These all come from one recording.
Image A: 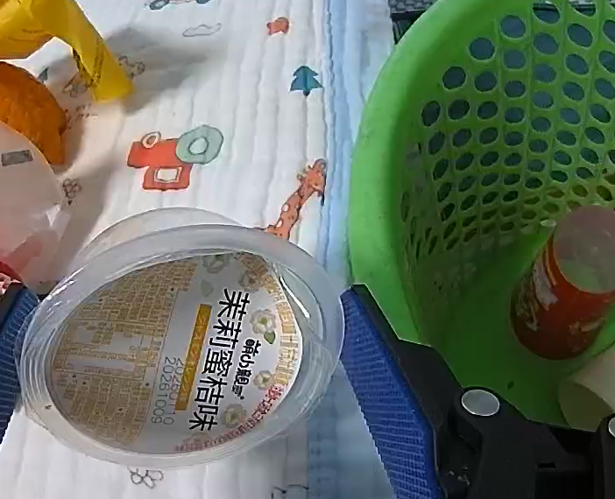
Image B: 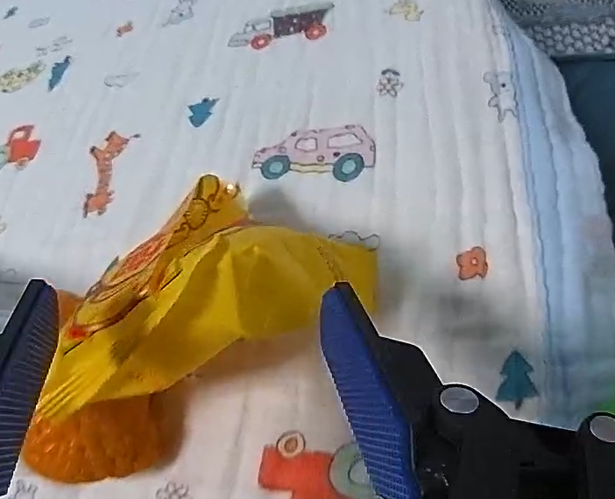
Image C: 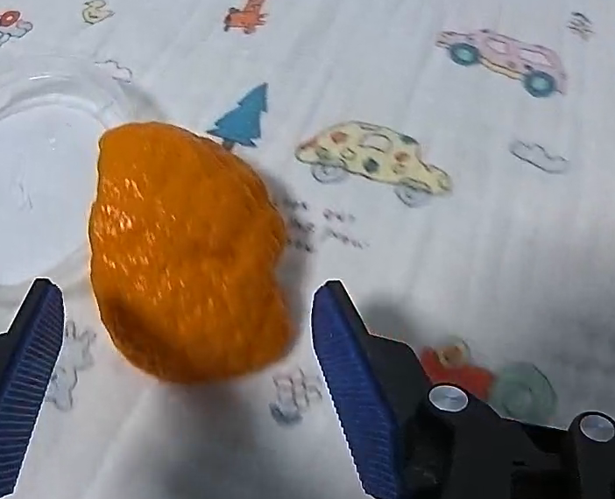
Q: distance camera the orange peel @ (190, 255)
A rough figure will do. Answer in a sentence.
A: The estimated depth of the orange peel @ (190, 255) from the camera is 0.13 m.
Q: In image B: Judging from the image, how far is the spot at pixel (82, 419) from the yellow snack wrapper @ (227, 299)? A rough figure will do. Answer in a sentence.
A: Between the spot at pixel (82, 419) and the yellow snack wrapper @ (227, 299), the distance is 0.06 m.
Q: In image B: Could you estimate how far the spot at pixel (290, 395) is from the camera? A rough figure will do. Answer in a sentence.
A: The spot at pixel (290, 395) has a depth from the camera of 0.18 m.
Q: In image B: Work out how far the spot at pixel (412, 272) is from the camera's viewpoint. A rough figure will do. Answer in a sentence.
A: Measured from the camera, the spot at pixel (412, 272) is 0.18 m away.
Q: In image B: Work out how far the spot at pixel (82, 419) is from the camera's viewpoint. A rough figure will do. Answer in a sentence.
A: The camera depth at the spot at pixel (82, 419) is 0.15 m.
